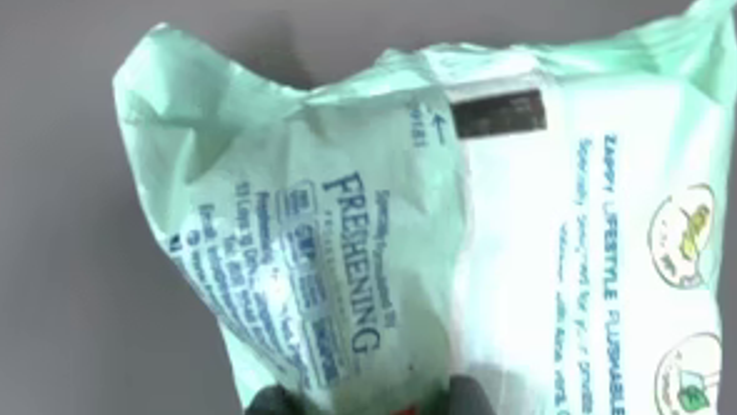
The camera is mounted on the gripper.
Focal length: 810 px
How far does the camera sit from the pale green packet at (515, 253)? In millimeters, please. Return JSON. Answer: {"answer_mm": 97}
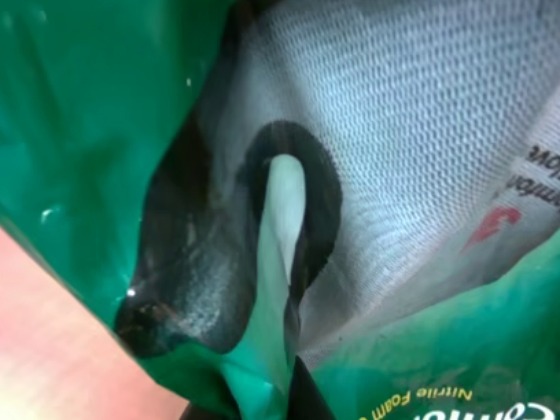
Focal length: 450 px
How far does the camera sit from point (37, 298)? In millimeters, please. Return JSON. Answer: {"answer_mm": 195}
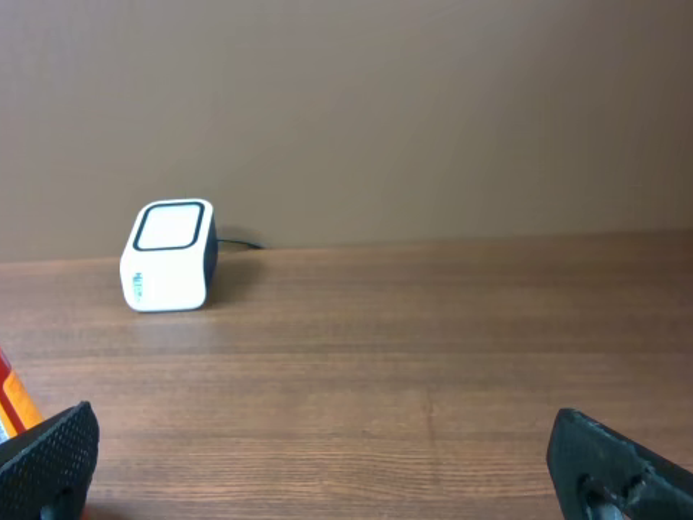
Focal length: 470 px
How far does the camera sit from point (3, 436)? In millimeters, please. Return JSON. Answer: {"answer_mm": 211}
